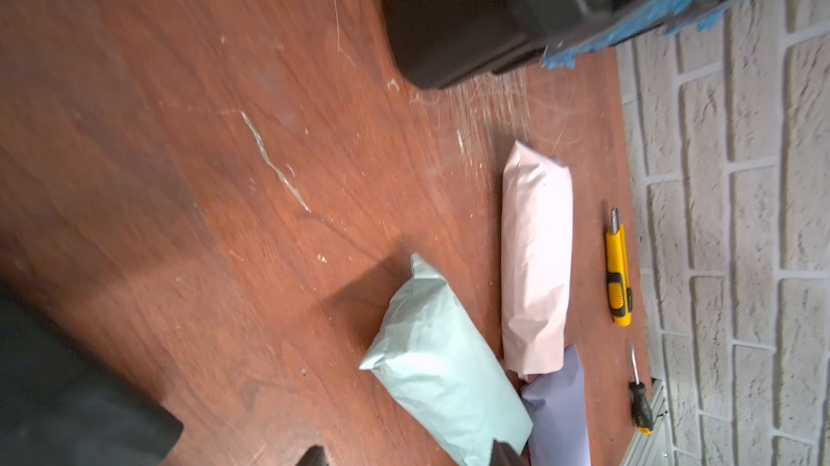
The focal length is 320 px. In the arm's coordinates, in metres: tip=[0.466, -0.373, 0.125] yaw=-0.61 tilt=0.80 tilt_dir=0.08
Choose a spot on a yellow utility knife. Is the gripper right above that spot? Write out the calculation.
Yellow utility knife: pixel (617, 252)
Where the gripper would land: (299, 375)
Gap right in the picture ≈ 0.402 m
Gap up in the picture ≈ 0.081 m
Picture right, in the arm's axes = (cos(yaw), sin(yaw)) = (cos(-0.61), sin(-0.61)) = (0.820, -0.573)
Picture up, in the arm's axes = (-sin(yaw), cos(yaw)) = (0.573, 0.820)
Move = gap right * picture right + gap up * picture up = 0.402 * (0.820, -0.573) + 0.081 * (0.573, 0.820) = (0.376, -0.164) m
Target = tip + move = (0.466, -0.373) + (0.376, -0.164) = (0.842, -0.537) m
Length of the move = sqrt(0.376^2 + (-0.164)^2) = 0.410 m
Lined up (within 0.02 m)? 0.410 >= 0.02, so no
